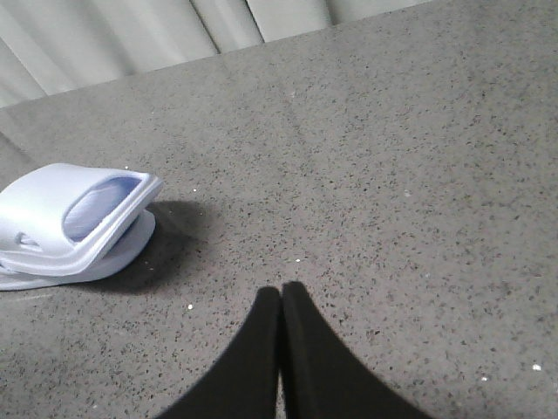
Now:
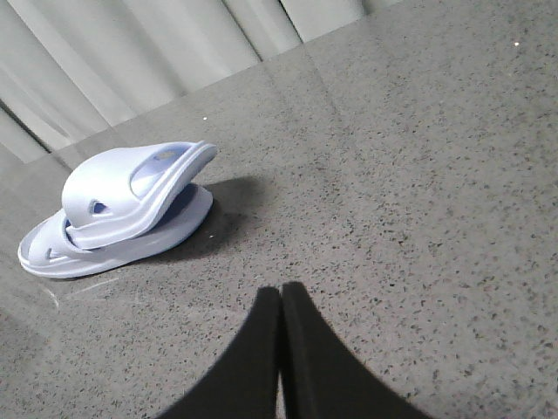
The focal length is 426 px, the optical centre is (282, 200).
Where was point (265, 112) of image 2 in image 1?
[218, 121]
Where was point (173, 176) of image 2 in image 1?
[114, 223]
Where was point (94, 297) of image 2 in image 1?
[19, 318]
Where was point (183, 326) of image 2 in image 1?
[114, 377]
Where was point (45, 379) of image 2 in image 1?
out of view
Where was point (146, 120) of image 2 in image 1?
[88, 97]
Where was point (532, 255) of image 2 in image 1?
[460, 364]
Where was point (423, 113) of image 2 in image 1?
[376, 167]
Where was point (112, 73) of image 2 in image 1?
[51, 40]
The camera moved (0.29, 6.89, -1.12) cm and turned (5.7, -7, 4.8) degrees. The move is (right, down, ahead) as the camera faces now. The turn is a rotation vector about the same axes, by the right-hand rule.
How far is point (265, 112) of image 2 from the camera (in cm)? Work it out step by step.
Same point in image 1: (218, 121)
Lens distortion: small
Without the rotation = (218, 121) rotated by (-5.7, 7, -4.8) degrees = (267, 168)
Shift in y = 168 - 112 = 56 px
Pixels from centre = 168 - 200 = -32 px
Depth = (focal length * move down - pixels from centre * move ahead) / shift = (426 * 6.89 - (-32) * (-1.12)) / 56 = (2935.14 - 35.84) / 56 = 2899.3 / 56 = 51.8 cm
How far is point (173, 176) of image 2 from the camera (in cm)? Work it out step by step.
Same point in image 1: (114, 223)
Lens distortion: small
Without the rotation = (114, 223) rotated by (-5.7, 7, -4.8) degrees = (174, 276)
Shift in y = 276 - 176 = 100 px
Pixels from centre = 276 - 200 = 76 px
Depth = (focal length * move down - pixels from centre * move ahead) / shift = (426 * 6.89 - 76 * (-1.12)) / 100 = (2935.14 - (-85.12)) / 100 = 3020.26 / 100 = 30.2 cm
